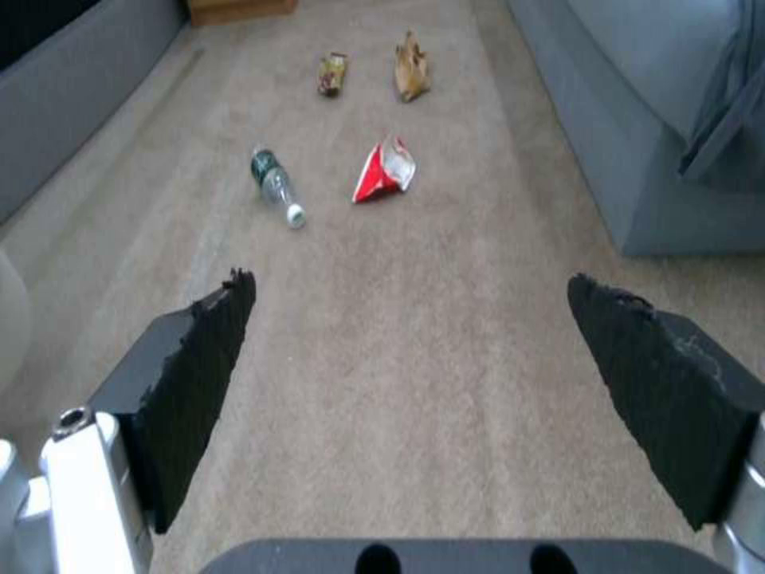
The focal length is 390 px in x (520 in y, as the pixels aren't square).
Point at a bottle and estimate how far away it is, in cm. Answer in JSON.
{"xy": [275, 182], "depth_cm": 75.1}
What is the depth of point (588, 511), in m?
0.414
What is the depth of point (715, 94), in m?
0.408
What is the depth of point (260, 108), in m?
1.062
